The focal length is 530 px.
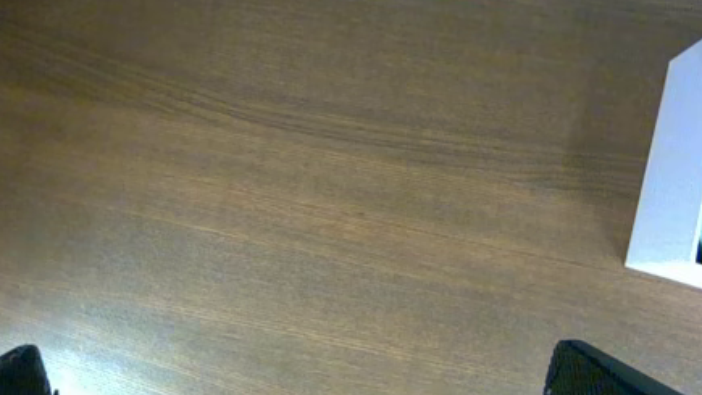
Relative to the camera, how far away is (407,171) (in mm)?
479

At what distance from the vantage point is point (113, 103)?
1.639ft

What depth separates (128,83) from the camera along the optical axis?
0.50 metres

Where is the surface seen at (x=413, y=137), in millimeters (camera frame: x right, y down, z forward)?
(56, -55, 483)

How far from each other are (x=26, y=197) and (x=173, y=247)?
0.16m

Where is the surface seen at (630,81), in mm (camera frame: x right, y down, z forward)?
(247, -104, 485)

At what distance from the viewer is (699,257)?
44.5 centimetres

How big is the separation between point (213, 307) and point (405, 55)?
0.959 ft

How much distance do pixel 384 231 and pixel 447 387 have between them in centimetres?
14.1

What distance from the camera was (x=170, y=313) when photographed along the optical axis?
0.47 metres

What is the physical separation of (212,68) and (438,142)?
22.8 cm

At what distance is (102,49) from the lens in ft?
1.67

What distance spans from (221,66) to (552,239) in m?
0.34

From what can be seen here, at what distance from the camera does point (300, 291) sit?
1.529 feet

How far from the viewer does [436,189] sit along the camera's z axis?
476mm

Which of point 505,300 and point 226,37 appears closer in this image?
point 505,300

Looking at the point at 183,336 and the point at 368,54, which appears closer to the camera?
the point at 183,336

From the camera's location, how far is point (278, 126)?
490 millimetres

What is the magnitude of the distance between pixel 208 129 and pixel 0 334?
0.28m

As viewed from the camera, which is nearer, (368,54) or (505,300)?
(505,300)

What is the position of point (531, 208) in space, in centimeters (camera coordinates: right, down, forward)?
(15.6, 1.0, 47.0)
